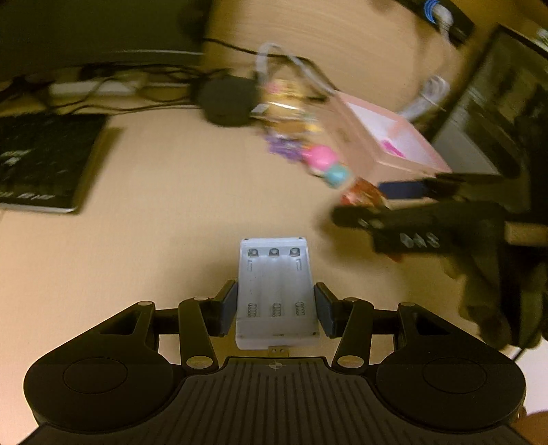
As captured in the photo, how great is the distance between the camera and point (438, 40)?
361 millimetres

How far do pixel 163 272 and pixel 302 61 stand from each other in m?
0.431

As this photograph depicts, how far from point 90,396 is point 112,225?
0.193m

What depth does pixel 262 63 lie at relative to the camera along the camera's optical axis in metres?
0.334

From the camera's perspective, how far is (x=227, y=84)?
0.297 metres

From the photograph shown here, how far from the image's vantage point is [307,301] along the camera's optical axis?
137mm

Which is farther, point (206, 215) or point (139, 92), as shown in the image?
point (139, 92)

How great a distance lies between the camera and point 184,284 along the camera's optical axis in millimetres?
189

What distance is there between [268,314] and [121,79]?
420 millimetres

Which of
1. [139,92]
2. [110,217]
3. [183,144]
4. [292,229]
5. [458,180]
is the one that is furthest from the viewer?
[139,92]

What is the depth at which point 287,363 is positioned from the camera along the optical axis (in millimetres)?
62

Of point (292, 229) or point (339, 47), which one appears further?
point (339, 47)

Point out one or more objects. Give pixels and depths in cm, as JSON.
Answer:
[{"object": "open pink box", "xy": [394, 143], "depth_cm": 51.0}, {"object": "red packet", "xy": [361, 195], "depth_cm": 20.1}, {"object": "white three-slot battery holder", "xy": [274, 274], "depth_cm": 14.9}]

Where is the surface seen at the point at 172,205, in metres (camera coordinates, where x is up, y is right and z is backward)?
(0.020, -0.097, -0.232)

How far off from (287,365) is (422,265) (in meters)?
0.298

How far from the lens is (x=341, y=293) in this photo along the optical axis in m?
0.228

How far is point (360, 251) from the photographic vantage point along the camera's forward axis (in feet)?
0.888

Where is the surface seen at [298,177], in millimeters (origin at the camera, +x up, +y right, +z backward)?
(62, 30, -318)
